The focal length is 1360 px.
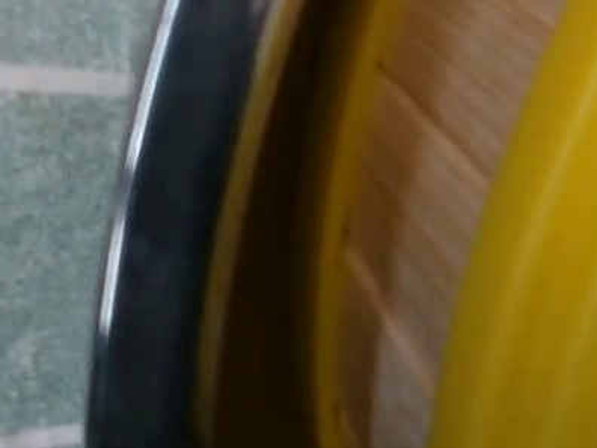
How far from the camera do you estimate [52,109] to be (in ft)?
0.54

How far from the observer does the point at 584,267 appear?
80 mm

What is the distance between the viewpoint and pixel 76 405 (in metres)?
0.18

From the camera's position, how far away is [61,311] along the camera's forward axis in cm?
17.4

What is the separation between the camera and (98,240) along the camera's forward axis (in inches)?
6.75
